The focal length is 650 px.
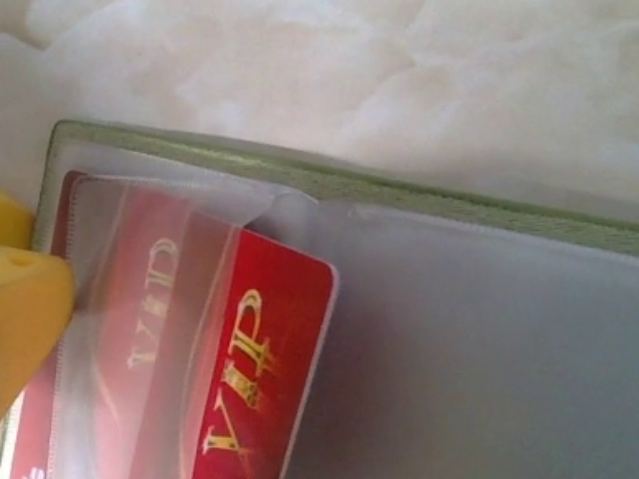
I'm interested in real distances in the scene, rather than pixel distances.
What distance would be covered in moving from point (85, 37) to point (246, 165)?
0.187 feet

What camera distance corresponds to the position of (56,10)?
15.8 cm

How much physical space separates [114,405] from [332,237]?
0.061m

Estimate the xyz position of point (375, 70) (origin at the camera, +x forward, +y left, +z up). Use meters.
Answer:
(0.126, -0.010, 0.032)

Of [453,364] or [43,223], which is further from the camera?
[43,223]

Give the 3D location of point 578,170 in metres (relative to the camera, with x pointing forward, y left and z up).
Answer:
(0.113, -0.042, 0.011)

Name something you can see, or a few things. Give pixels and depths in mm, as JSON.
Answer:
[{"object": "red card", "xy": [251, 355], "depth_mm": 100}, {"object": "card holder", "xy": [514, 374], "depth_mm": 114}]

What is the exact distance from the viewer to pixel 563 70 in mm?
114

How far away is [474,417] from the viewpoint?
0.379 ft

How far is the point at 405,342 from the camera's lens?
0.121 meters

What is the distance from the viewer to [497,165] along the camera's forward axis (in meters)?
0.117

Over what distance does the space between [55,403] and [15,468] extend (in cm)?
2.6

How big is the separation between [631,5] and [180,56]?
0.087 meters

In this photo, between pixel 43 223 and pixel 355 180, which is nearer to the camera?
pixel 355 180

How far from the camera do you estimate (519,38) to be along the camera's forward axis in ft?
0.383

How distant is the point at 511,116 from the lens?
0.384 ft

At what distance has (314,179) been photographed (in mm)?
129

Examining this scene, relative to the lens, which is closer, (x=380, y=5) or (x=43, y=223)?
(x=380, y=5)
